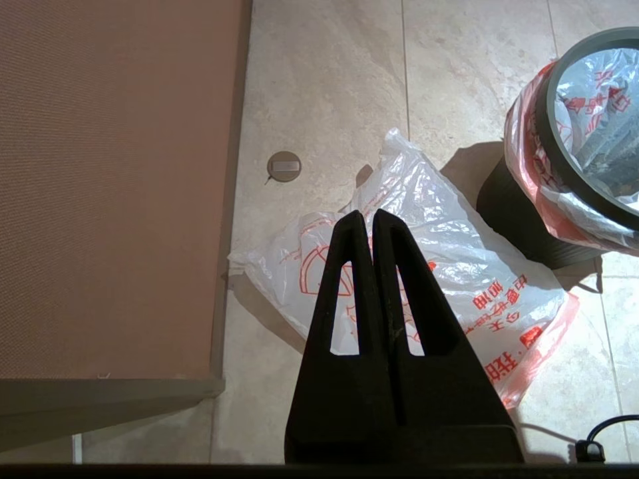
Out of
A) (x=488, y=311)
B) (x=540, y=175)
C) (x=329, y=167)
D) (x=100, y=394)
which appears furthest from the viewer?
(x=329, y=167)

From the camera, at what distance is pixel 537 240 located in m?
0.567

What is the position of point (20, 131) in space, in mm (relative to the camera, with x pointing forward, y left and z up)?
(244, 166, 60)

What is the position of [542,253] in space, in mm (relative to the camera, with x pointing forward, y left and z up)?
(603, -311, -20)

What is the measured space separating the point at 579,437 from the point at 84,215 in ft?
2.352

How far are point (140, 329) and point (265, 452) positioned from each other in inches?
13.26

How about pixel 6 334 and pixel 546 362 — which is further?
pixel 546 362

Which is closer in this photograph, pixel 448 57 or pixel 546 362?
pixel 546 362

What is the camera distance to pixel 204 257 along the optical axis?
557 millimetres

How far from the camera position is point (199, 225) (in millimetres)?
538

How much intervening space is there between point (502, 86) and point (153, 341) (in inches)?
30.00

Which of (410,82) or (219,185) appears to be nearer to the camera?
(219,185)

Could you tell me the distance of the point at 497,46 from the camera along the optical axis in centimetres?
86.3

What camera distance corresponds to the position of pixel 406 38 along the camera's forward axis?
86.1 centimetres

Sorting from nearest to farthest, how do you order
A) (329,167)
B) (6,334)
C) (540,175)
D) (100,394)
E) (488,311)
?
(6,334) < (100,394) < (540,175) < (488,311) < (329,167)

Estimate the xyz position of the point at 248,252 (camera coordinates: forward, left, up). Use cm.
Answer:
(55.4, 9.0, -1.7)

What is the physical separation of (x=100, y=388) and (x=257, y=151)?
0.516 meters

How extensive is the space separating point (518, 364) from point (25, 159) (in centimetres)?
63.0

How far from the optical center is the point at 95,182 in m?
0.312

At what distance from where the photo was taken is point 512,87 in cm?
82.7

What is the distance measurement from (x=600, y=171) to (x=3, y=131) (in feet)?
2.258

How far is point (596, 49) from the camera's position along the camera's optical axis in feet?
1.646

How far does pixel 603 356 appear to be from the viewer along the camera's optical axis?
0.665 metres
